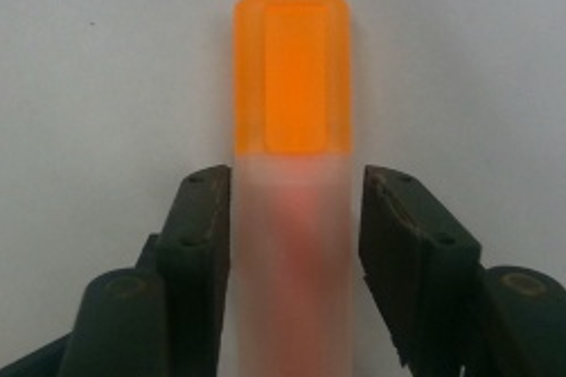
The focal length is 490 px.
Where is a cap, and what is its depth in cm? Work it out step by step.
Location: (292, 77)
Edges: (233, 75), (350, 75)
Span in pixels = 350 - 233 = 117 px
Actual span ≈ 2.5 cm
Distance from the camera = focal length × actual span / span in pixels = 490 × 2.5 / 117 = 10.5 cm
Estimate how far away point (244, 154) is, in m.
0.093
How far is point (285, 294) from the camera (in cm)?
9.0
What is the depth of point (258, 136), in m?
0.105
